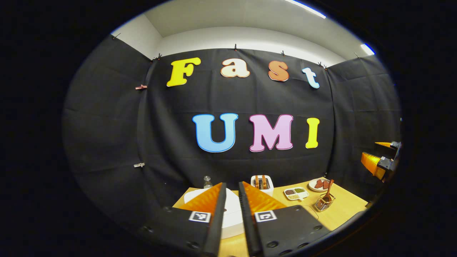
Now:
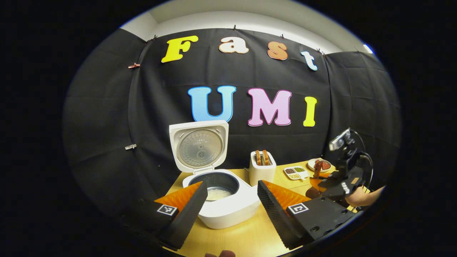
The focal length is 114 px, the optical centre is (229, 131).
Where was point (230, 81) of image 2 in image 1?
[232, 107]
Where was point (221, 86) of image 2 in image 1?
[224, 113]
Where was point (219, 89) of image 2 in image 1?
[222, 117]
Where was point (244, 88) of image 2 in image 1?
[246, 115]
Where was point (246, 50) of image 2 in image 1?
[247, 73]
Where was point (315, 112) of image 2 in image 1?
[318, 133]
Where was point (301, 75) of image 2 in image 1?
[302, 95]
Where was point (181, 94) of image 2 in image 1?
[186, 121]
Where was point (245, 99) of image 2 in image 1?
[247, 126]
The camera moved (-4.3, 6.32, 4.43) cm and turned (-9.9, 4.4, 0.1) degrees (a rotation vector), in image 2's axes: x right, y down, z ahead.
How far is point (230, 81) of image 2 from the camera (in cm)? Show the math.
In image 1: (232, 107)
Lens distortion: too large to triangulate
Depth ≈ 70.2 cm
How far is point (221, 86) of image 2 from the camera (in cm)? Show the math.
In image 1: (224, 113)
Lens distortion: too large to triangulate
Depth ≈ 70.3 cm
